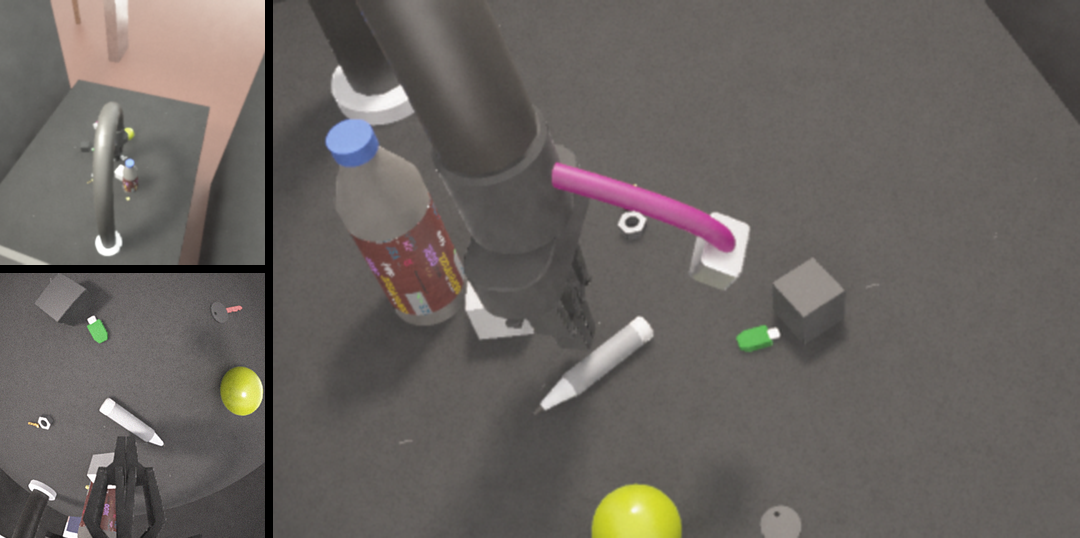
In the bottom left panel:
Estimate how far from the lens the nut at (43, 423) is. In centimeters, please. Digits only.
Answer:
16.4
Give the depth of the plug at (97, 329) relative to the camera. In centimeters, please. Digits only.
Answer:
11.4
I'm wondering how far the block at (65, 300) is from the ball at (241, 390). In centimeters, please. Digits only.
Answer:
17.8
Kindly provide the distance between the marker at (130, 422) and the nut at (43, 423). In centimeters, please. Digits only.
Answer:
13.0
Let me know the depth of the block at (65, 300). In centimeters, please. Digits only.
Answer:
7.4
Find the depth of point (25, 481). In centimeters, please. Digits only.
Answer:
27.6
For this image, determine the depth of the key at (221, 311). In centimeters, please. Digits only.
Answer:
10.3
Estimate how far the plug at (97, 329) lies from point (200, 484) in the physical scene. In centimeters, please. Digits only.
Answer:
36.5
